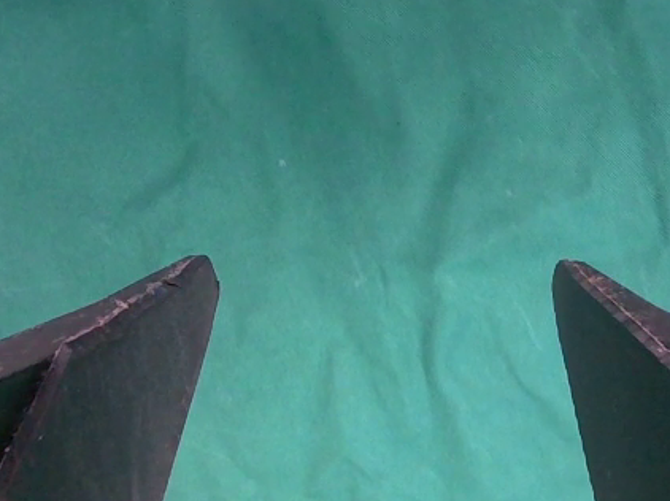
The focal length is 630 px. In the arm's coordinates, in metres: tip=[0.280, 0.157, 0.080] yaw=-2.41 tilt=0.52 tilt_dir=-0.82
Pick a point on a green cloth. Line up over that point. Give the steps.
Green cloth: pixel (396, 64)
Where the gripper would land: (392, 184)
Offset right in the image ≈ 0.002 m
Offset up in the image ≈ 0.040 m
Image right, in the arm's axes = (cos(yaw), sin(yaw)) = (cos(-2.41), sin(-2.41)) = (-0.744, -0.668)
Image up, in the arm's axes = (-sin(yaw), cos(yaw)) = (0.668, -0.744)
Move = offset right × image right + offset up × image up = 0.002 × (-0.744, -0.668) + 0.040 × (0.668, -0.744) = (0.025, -0.031) m
Target = tip + move = (0.280, 0.157) + (0.025, -0.031) = (0.305, 0.126) m
Distance to move = √(0.025² + (-0.031)²) = 0.040 m
Lined up before the move (within 0.02 m)? 0.040 ≥ 0.02, so no
